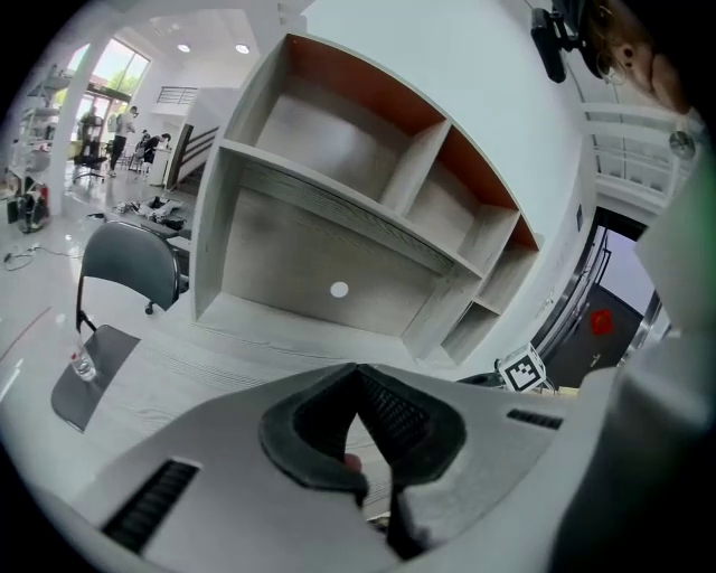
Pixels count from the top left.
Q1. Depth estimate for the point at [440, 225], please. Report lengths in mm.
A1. Approx. 440 millimetres.

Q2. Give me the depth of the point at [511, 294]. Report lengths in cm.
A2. Approx. 49.4 centimetres.

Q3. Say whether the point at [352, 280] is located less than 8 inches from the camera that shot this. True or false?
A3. False.

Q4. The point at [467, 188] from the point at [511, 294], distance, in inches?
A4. Approx. 16.4 inches.

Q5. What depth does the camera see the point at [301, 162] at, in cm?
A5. Approx. 30.2 centimetres.

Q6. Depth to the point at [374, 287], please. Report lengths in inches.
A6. Approx. 19.2 inches.

